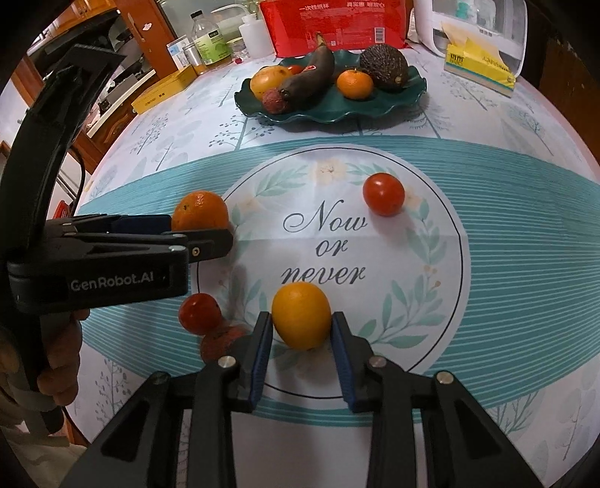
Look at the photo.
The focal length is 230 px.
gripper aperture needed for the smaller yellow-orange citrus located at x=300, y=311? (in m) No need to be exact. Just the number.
0.03
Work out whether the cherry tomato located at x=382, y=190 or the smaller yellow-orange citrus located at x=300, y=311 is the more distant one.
cherry tomato
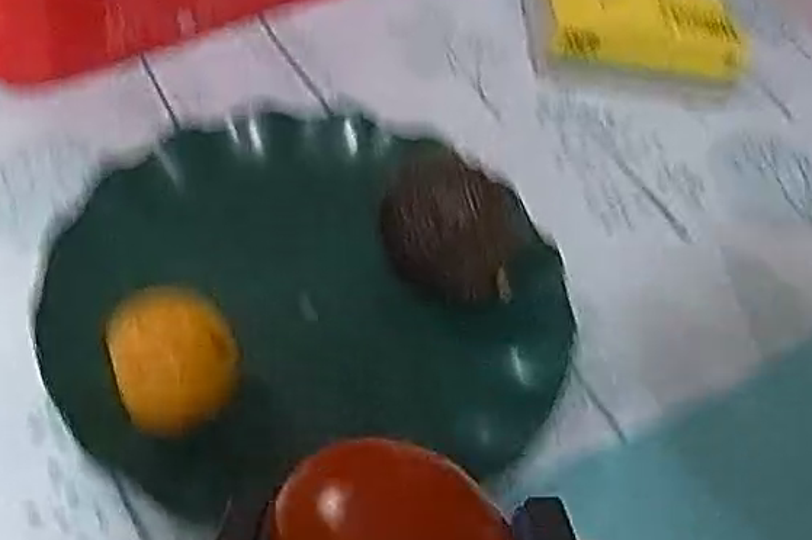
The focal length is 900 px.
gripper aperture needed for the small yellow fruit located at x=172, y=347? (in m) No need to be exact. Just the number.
0.05
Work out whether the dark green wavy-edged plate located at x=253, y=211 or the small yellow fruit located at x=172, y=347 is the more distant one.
dark green wavy-edged plate
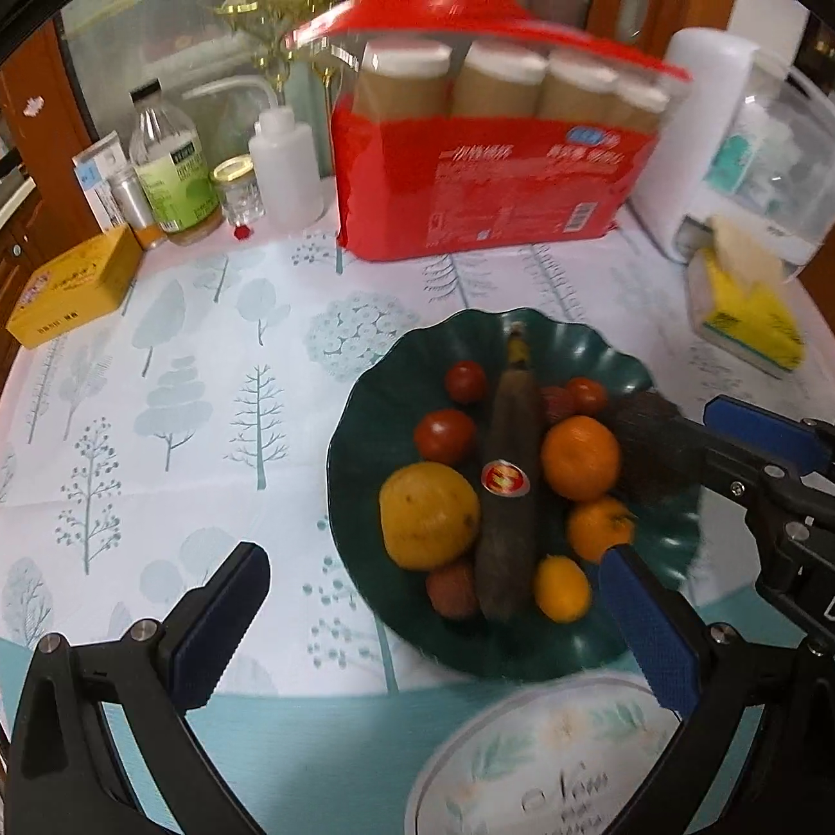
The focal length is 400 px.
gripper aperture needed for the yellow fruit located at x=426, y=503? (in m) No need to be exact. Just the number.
0.05
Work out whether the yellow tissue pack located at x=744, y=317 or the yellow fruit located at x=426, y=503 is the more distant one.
yellow tissue pack
